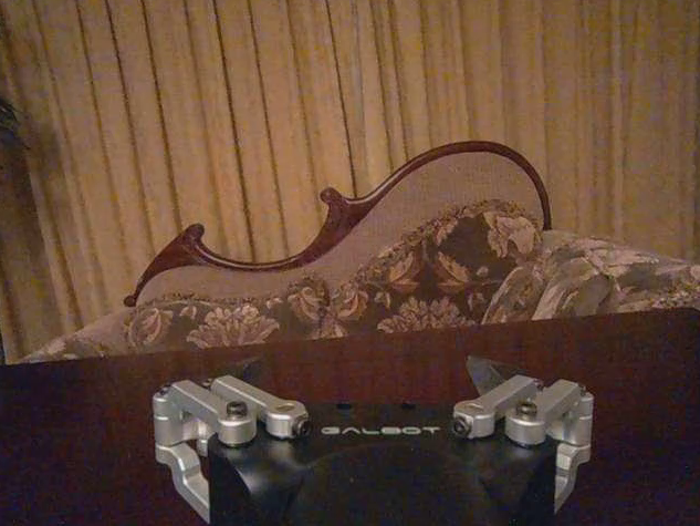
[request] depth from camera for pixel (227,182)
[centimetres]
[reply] 219 centimetres
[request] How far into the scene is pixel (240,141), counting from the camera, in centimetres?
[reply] 215 centimetres
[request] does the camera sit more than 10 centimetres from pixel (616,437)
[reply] yep
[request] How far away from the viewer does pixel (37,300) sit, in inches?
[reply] 93 inches
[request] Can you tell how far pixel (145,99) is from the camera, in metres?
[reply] 2.13 metres
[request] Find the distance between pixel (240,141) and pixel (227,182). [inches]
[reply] 8 inches
